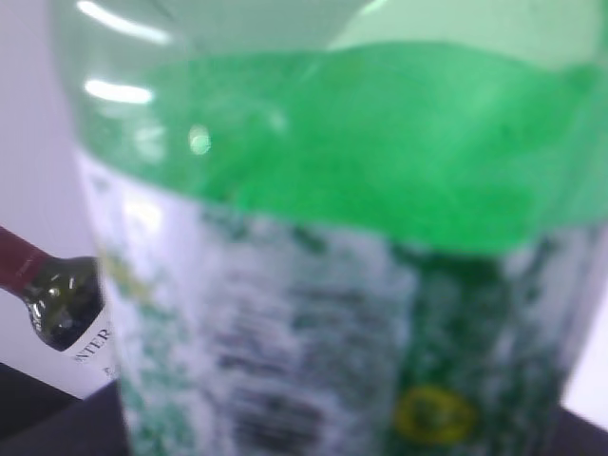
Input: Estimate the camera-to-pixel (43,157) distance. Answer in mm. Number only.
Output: 433
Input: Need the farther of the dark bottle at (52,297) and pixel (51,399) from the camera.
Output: pixel (51,399)
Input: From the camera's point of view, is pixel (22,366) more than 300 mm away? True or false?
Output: True.
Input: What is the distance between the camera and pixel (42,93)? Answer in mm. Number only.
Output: 409
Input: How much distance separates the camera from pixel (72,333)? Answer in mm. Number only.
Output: 284
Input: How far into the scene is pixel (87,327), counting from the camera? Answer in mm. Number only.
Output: 285
